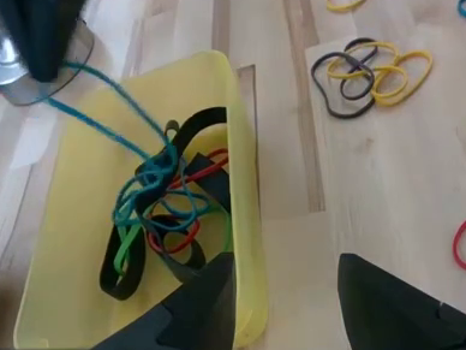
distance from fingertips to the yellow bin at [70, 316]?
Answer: 7.0 inches
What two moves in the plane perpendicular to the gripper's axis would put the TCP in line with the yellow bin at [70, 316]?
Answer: left: 4.7 inches and down: 3.5 inches
